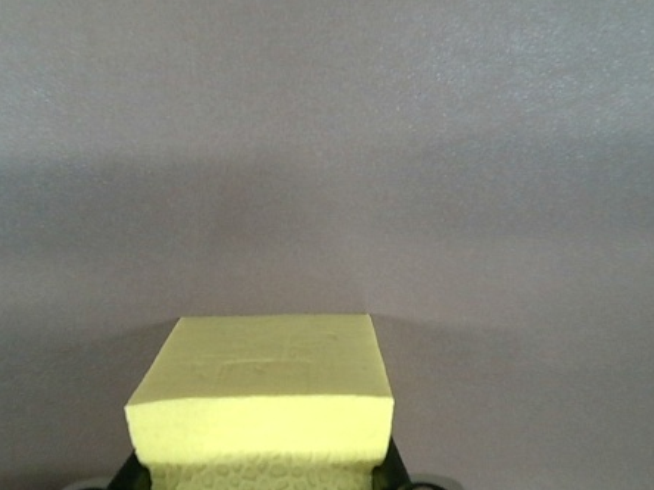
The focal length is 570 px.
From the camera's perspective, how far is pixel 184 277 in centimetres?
17.9

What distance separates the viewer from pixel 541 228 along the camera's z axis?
0.592 feet

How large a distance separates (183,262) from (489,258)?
0.096 meters

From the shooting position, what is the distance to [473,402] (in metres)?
0.190

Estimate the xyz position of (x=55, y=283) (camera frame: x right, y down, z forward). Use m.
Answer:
(-0.086, 0.012, 0.177)

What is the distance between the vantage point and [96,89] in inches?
6.59

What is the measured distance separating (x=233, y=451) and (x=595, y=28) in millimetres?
156

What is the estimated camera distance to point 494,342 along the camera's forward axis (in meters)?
0.186

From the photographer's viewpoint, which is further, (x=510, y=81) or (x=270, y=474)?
(x=510, y=81)

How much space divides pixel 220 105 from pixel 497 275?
101 mm

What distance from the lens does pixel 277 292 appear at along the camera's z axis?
181mm

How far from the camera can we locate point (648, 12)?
170mm

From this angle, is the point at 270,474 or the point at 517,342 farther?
the point at 517,342

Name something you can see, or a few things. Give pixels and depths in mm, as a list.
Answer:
- yellow block (262,433): 128 mm

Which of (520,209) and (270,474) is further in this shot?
(520,209)

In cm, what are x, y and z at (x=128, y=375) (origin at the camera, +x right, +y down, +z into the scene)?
(-6.5, 4.3, 18.4)

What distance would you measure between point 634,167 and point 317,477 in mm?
133

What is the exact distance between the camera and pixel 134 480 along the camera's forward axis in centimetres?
12.4
